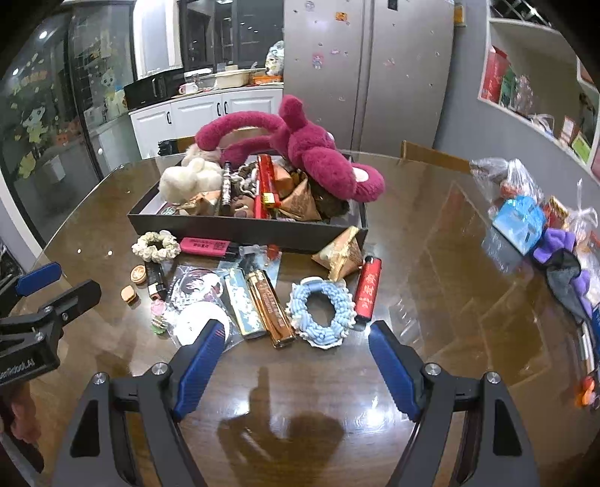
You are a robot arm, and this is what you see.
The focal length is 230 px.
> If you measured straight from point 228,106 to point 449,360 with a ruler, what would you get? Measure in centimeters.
180.7 cm
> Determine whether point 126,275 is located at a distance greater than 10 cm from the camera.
yes
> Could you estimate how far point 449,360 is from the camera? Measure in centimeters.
17.6 cm
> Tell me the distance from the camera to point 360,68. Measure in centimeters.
83.3 cm
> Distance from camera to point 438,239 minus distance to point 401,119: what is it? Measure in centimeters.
-71.9 cm
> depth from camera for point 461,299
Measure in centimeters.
22.3 cm
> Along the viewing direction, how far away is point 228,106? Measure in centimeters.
135.8 cm
